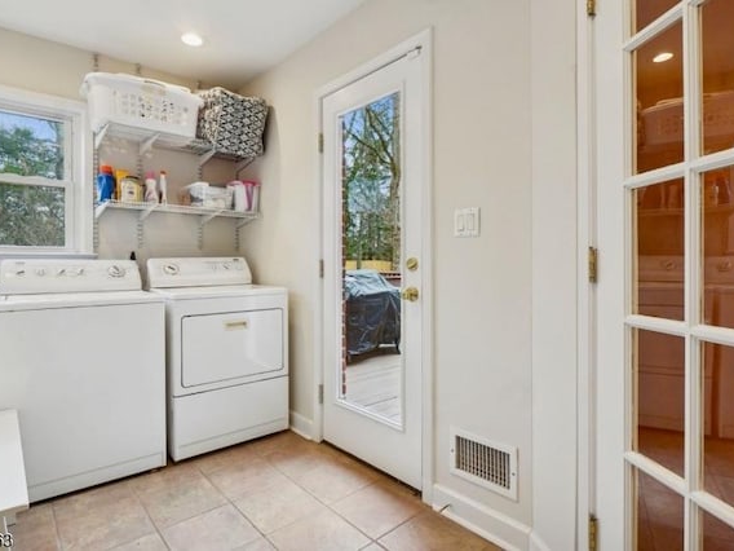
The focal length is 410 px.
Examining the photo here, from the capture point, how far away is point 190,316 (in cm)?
226

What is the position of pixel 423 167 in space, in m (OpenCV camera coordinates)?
(0.25, -0.49, 1.88)

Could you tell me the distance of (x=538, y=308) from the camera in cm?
145

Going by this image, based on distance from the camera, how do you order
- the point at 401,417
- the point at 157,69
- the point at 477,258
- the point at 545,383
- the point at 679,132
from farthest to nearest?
the point at 157,69 > the point at 401,417 > the point at 477,258 > the point at 545,383 > the point at 679,132

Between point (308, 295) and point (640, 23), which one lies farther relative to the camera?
point (308, 295)

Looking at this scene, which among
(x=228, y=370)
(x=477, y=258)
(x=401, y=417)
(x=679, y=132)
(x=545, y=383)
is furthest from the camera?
(x=228, y=370)

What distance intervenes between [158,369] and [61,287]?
753 millimetres

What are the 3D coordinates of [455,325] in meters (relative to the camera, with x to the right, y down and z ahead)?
(0.38, 0.21, 1.78)

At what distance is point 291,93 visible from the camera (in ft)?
8.90

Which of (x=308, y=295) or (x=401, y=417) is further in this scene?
(x=308, y=295)

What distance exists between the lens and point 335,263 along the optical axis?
241 centimetres

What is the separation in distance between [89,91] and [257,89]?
3.55 ft

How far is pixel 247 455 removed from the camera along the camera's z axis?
7.66 feet

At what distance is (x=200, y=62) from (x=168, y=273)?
1465 millimetres

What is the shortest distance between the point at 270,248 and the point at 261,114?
930 millimetres

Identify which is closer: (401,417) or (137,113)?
(401,417)

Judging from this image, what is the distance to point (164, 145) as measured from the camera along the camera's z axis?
9.37 ft

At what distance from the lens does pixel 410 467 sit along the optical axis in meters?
1.97

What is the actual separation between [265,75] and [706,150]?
9.02ft

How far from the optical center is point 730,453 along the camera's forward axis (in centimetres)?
89

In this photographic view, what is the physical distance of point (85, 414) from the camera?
1.95 meters

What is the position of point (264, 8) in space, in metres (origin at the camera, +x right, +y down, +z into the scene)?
(-0.55, -1.44, 2.20)

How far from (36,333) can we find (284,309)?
1262 millimetres
